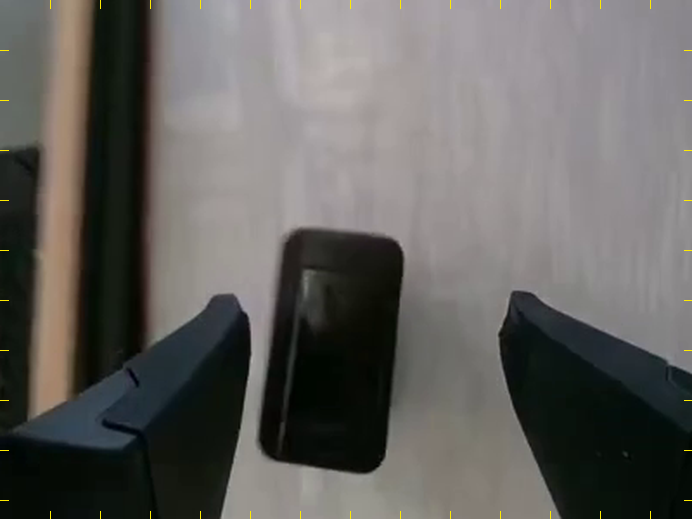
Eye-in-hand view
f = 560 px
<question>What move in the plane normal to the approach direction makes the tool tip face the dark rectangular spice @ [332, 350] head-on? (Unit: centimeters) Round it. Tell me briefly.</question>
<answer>The move is 1 centimeter left and 2 centimeters down.</answer>
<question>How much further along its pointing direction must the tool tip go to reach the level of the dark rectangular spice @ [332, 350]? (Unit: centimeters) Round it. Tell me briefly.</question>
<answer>2 centimeters from the fingertips.</answer>
